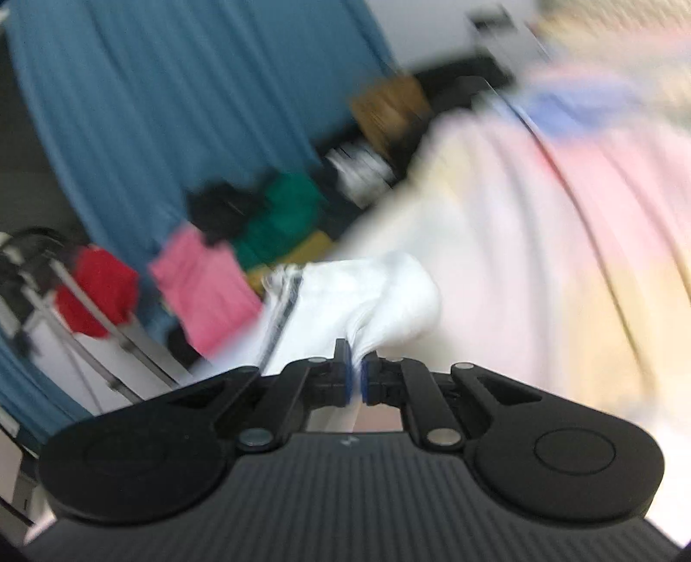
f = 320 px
Q1. Report the depth value at pixel (161, 202).
a: 44.9 inches b: 94.9 inches c: 200.5 inches
A1. a: 44.9 inches

Q2. Which is closest to the camera between the bed at (561, 242) and pixel (539, 192)?
a: pixel (539, 192) b: the bed at (561, 242)
A2. b: the bed at (561, 242)

Q3. What distance separates pixel (348, 60) from the camera?
a: 82.4 inches b: 33.5 inches c: 52.5 inches d: 129.3 inches
A3. c: 52.5 inches

Q4. Depth reading at pixel (245, 99)?
a: 120.6 inches b: 75.3 inches c: 47.0 inches
A4. c: 47.0 inches

